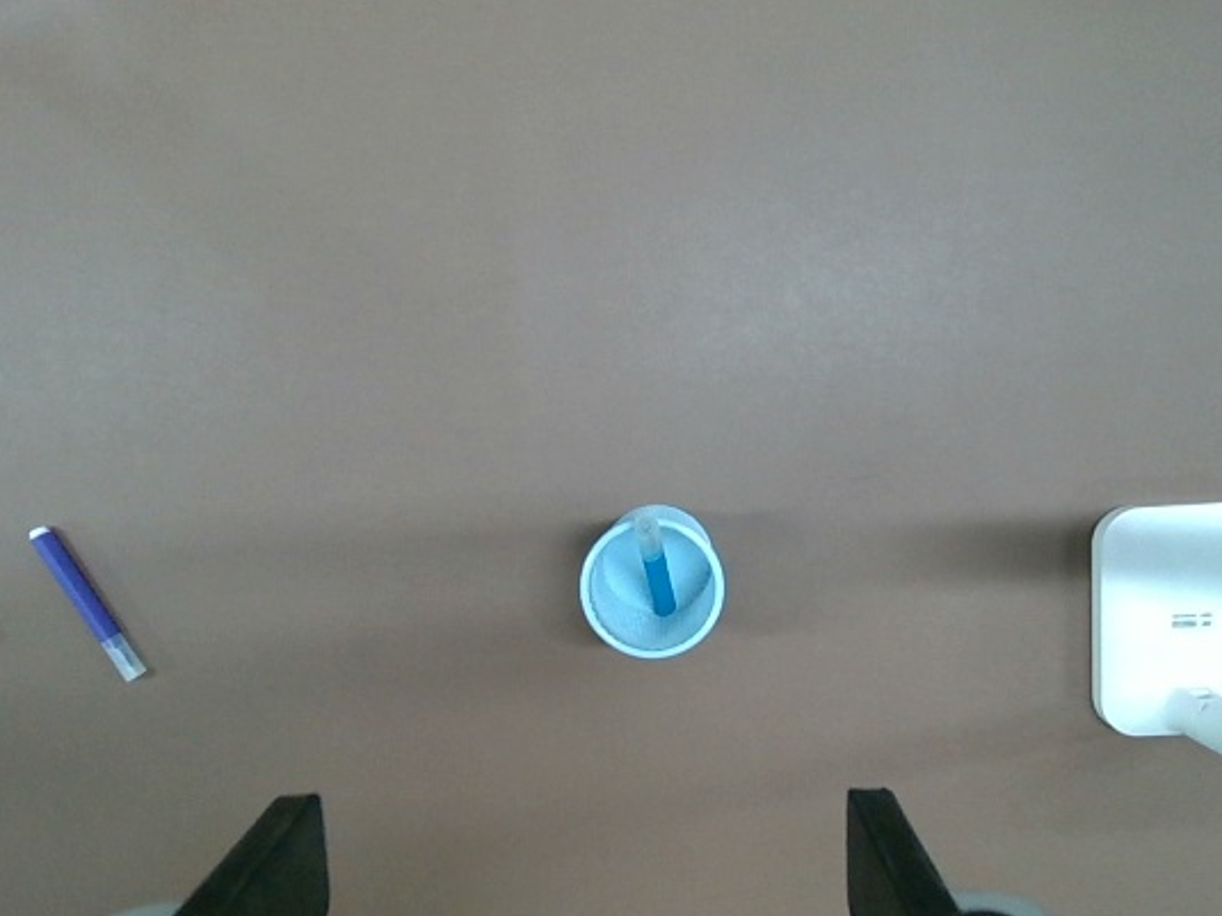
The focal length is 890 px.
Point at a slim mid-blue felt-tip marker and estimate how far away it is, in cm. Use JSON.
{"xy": [58, 558], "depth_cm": 65.4}
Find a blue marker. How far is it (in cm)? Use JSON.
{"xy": [647, 531], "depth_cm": 55.6}
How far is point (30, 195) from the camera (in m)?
0.632
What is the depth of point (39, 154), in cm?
62.9
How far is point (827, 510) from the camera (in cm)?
63.9
